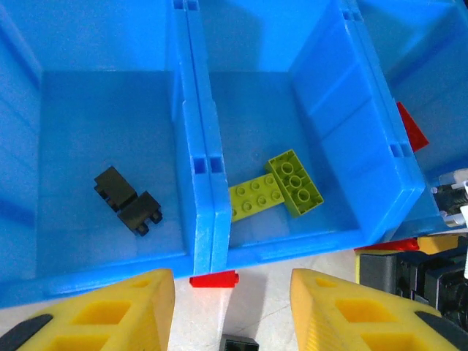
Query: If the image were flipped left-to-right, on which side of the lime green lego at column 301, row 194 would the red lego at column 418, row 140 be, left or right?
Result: Left.
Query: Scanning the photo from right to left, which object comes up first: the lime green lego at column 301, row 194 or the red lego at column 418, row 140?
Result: The red lego.
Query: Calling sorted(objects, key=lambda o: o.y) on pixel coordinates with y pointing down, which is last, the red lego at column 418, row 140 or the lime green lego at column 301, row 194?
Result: The lime green lego.
